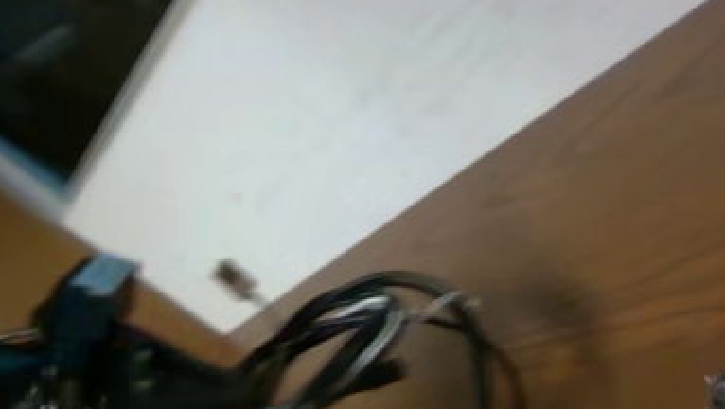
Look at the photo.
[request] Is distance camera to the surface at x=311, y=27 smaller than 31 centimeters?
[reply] No
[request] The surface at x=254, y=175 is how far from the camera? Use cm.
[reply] Approx. 84.7 centimeters
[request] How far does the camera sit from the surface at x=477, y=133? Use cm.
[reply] Approx. 68.2 centimeters
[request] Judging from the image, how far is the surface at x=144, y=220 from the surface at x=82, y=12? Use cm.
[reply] Approx. 34.2 centimeters
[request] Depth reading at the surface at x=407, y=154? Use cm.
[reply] Approx. 73.4 centimeters
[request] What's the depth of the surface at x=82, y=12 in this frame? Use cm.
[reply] Approx. 76.9 centimeters
